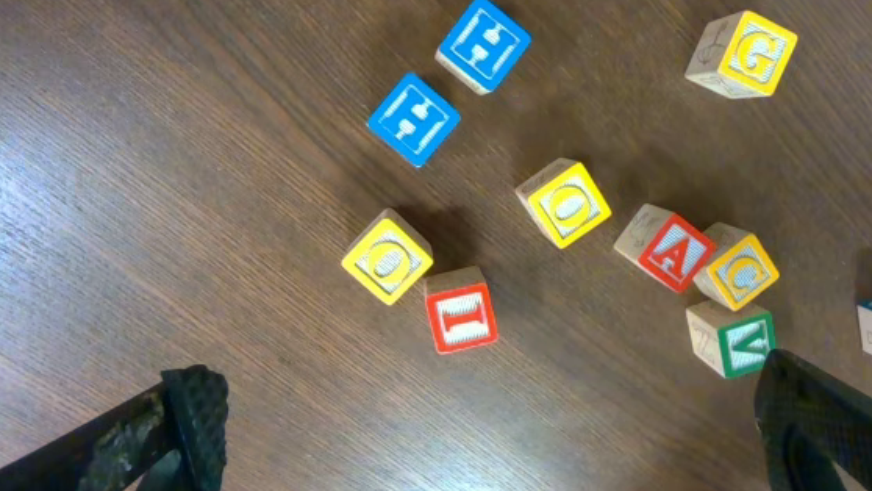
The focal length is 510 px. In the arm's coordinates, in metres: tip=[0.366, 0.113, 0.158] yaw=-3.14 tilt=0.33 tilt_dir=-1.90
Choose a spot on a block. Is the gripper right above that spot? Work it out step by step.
Block: at (389, 255)
Spot straight below the gripper: (436, 231)
Gap right in the picture ≈ -0.022 m
Gap up in the picture ≈ -0.005 m
Picture right, in the arm's axes = (cos(yaw), sin(yaw)) = (cos(-3.14), sin(-3.14)) = (-1.000, -0.002)
Picture up, in the arm's axes = (-sin(yaw), cos(yaw)) = (0.002, -1.000)
Move = gap right × picture right + gap up × picture up = -0.022 × (-1.000, -0.002) + (-0.005) × (0.002, -1.000) = (0.022, 0.005) m
New position = tip + move = (0.366, 0.113) + (0.022, 0.005) = (0.388, 0.118) m
Length of the move = √(0.022² + 0.005²) = 0.023 m
Lined up (within 0.02 m)? 0.023 ≥ 0.02, so no
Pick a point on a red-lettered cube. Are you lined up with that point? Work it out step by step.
Red-lettered cube: at (660, 241)
Spot straight below the gripper: (436, 231)
Gap right in the picture ≈ 0.106 m
Gap up in the picture ≈ 0.000 m
Picture right, in the arm's axes = (cos(yaw), sin(yaw)) = (cos(-3.14), sin(-3.14)) = (-1.000, -0.002)
Picture up, in the arm's axes = (-sin(yaw), cos(yaw)) = (0.002, -1.000)
Move = gap right × picture right + gap up × picture up = 0.106 × (-1.000, -0.002) + 0.000 × (0.002, -1.000) = (-0.106, 0.000) m
New position = tip + move = (0.366, 0.113) + (-0.106, 0.000) = (0.260, 0.113) m
Length of the move = √((-0.106)² + 0.000²) = 0.106 m
Lined up (within 0.02 m)? 0.106 ≥ 0.02, so no
